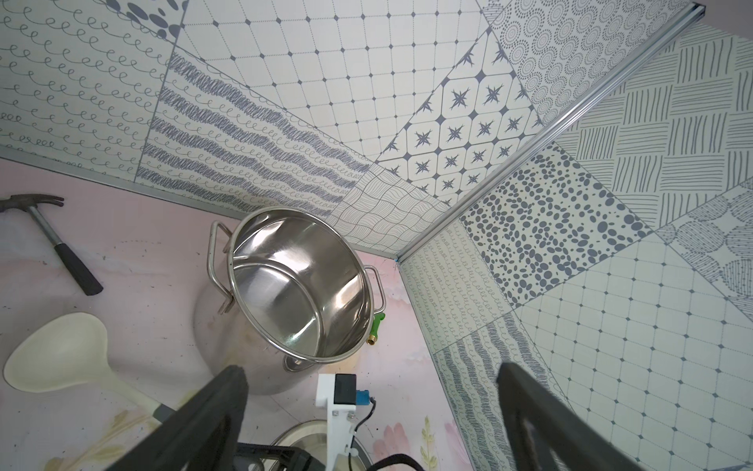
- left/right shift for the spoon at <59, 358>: Left by 34.2 centimetres
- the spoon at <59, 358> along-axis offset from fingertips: 13.5 centimetres
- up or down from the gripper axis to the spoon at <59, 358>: Down
